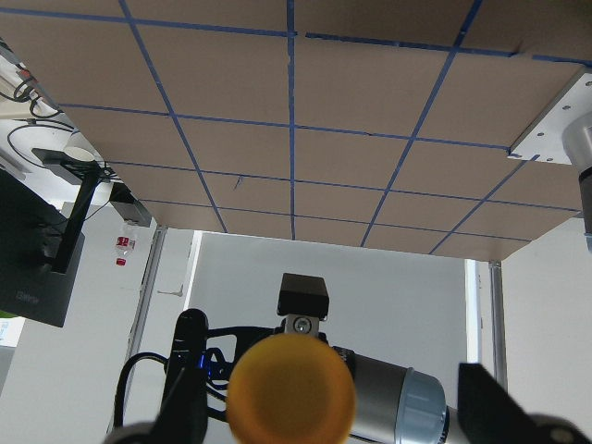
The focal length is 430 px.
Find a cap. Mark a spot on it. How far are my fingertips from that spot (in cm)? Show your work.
Where the fingertips would meet: at (329, 376), depth: about 16.0 cm
Cap: at (291, 389), depth: about 17.2 cm
Ahead = object depth - fingertip depth = 17.2 - 16.0 = 1.2 cm
Right of the fingertips: about -1.4 cm
Down from the fingertips: about 1.0 cm
Distance = sqrt(ahead^2 + right^2 + down^2) = sqrt(1.2^2 + (-1.4)^2 + 1.0^2) = 2.1 cm
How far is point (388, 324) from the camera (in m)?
2.183
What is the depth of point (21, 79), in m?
0.888
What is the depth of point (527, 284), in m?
2.148
